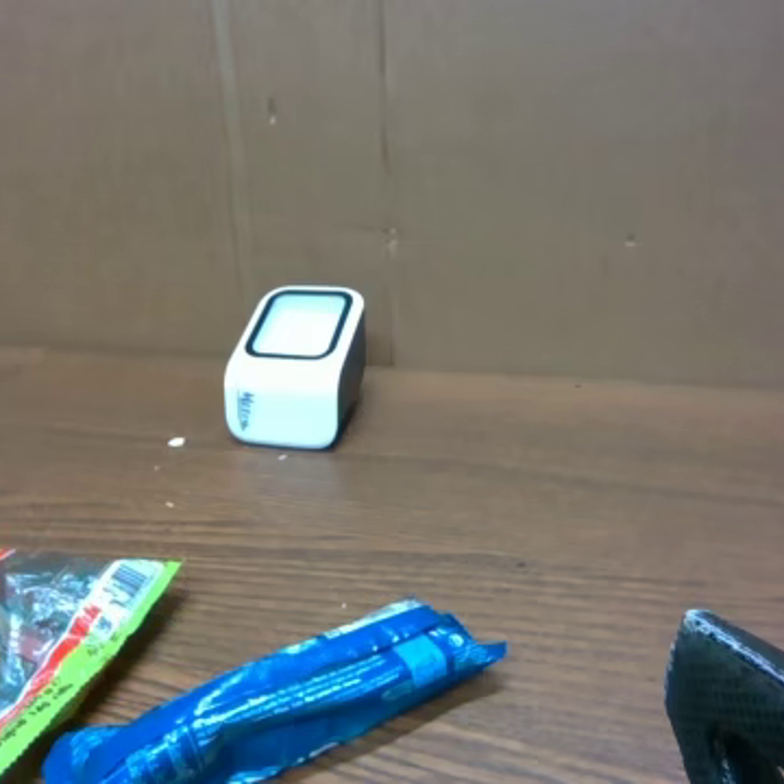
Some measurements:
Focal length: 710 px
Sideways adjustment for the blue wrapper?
0.5 cm left

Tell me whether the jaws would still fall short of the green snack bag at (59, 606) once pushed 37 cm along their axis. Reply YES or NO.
NO

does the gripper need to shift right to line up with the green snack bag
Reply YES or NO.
NO

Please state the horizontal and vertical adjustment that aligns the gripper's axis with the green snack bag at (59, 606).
13.1 cm left / 17.1 cm down

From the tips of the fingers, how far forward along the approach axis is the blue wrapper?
13.0 cm

